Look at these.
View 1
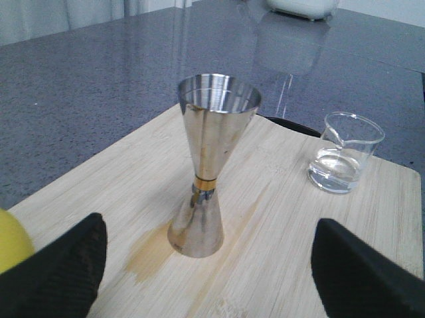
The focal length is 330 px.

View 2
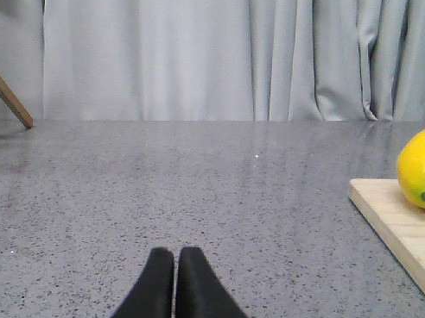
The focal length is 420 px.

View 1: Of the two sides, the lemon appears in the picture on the left.
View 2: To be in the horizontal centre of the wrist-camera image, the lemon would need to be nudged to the left.
